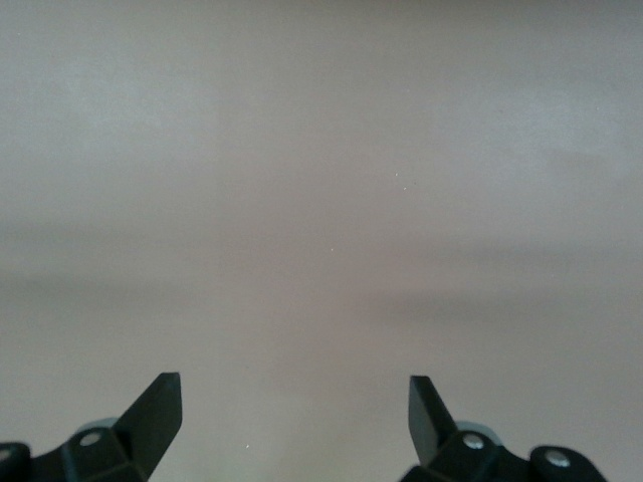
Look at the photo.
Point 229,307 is 0.000 metres above the work surface.
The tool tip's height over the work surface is 0.399 metres.
